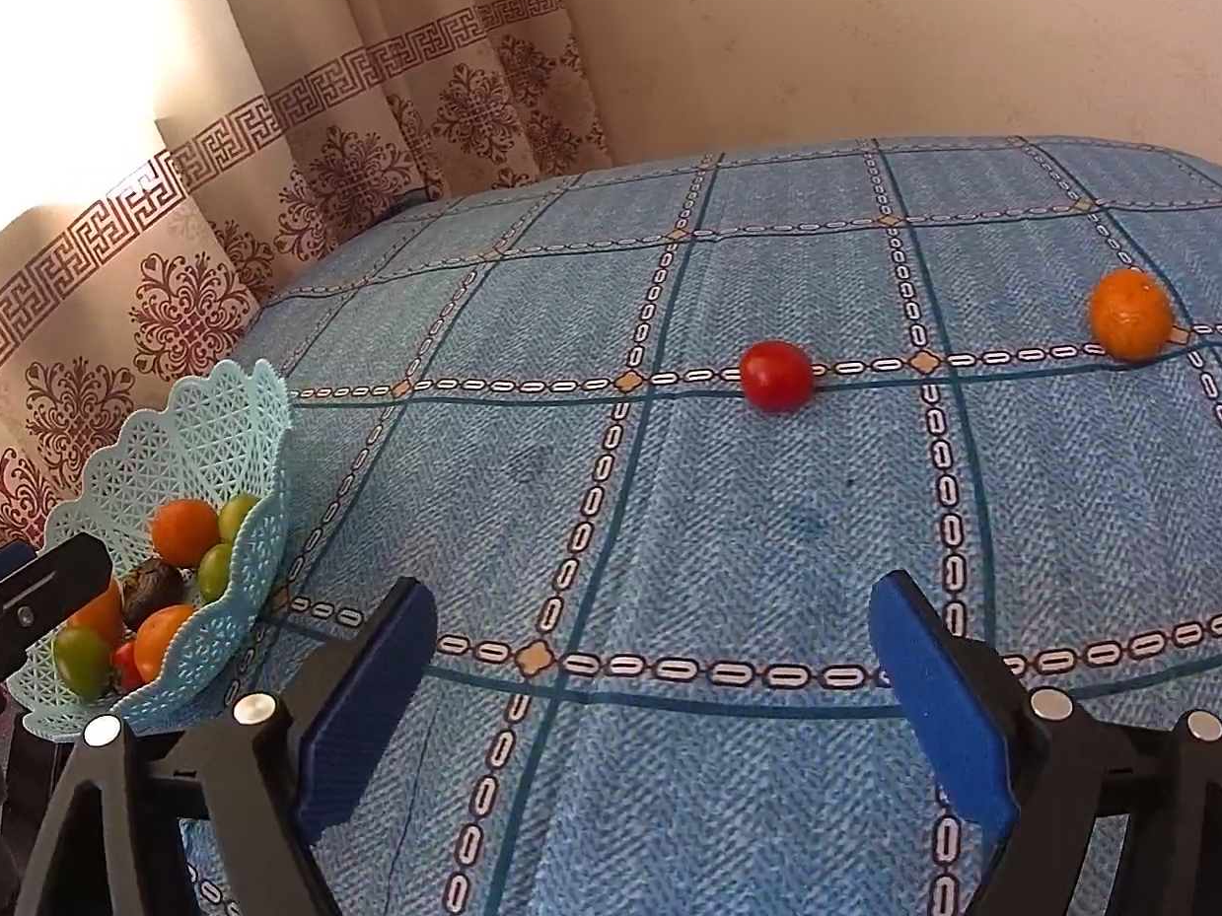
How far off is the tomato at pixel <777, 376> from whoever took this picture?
22.2 cm
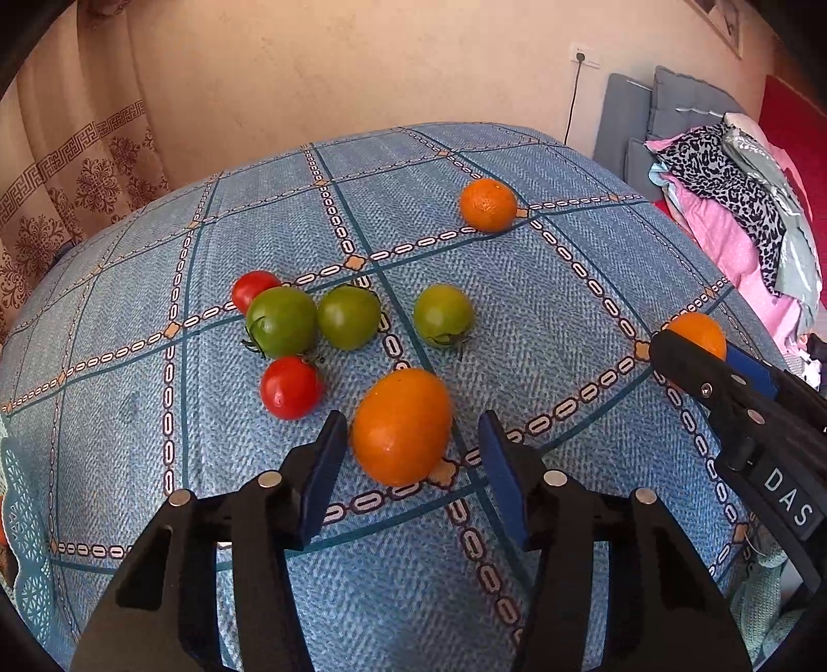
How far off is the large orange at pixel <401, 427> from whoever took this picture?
9.9 cm
